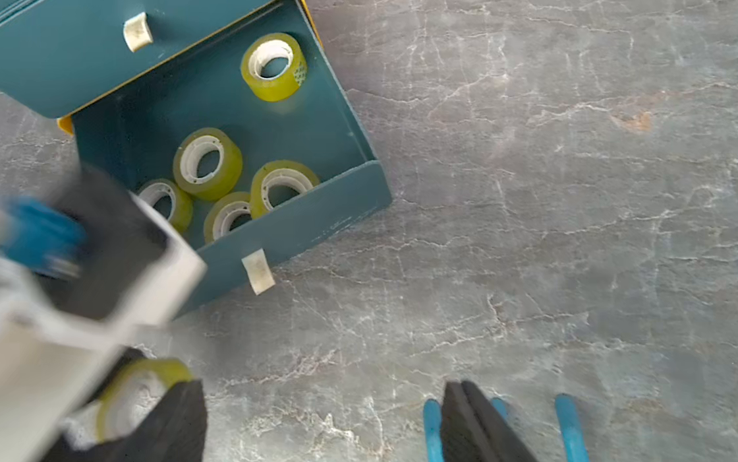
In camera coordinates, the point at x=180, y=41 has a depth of 259 mm.
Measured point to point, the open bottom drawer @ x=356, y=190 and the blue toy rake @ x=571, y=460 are 154 mm apart.
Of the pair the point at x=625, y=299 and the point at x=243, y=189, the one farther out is the point at x=243, y=189.
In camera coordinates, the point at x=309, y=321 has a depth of 286 mm.
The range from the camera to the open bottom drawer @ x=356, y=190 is 254 mm.
